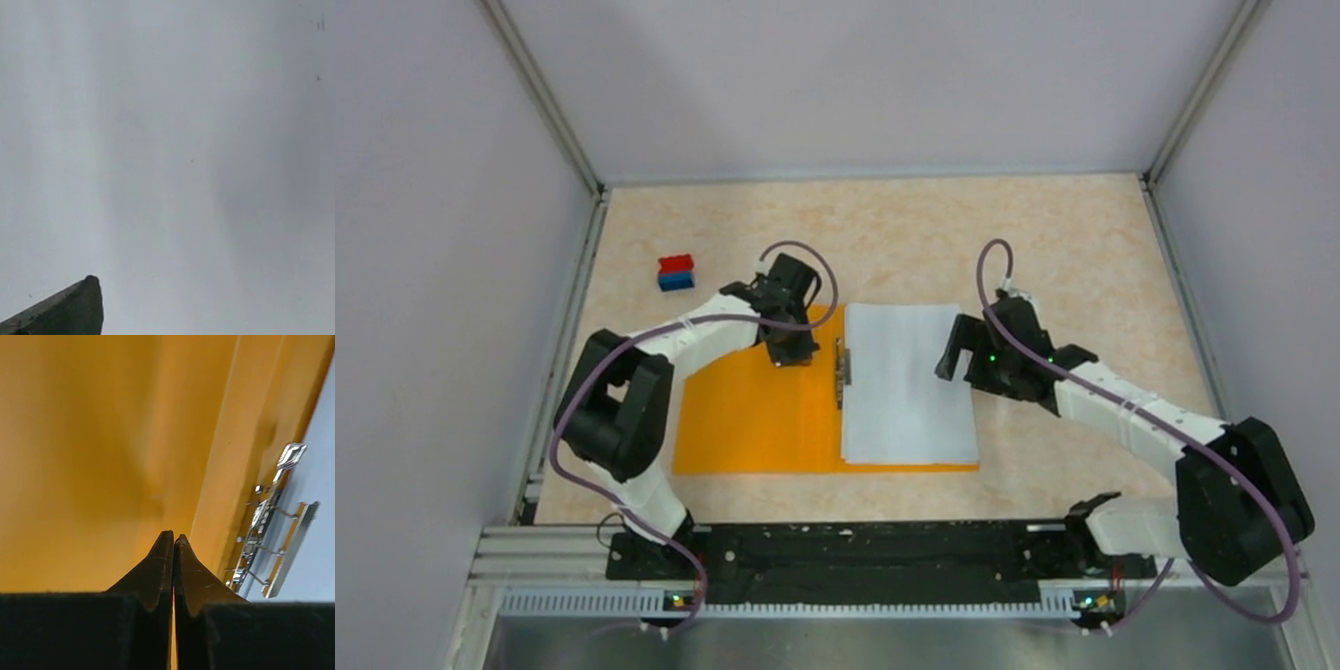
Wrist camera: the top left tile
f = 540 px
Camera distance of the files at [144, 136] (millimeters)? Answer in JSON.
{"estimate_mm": 214}

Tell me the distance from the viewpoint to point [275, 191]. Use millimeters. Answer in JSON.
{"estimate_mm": 189}

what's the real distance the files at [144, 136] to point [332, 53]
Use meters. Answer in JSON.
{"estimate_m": 0.079}

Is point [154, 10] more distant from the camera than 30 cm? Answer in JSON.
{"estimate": false}

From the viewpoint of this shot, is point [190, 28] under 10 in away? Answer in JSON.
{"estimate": true}

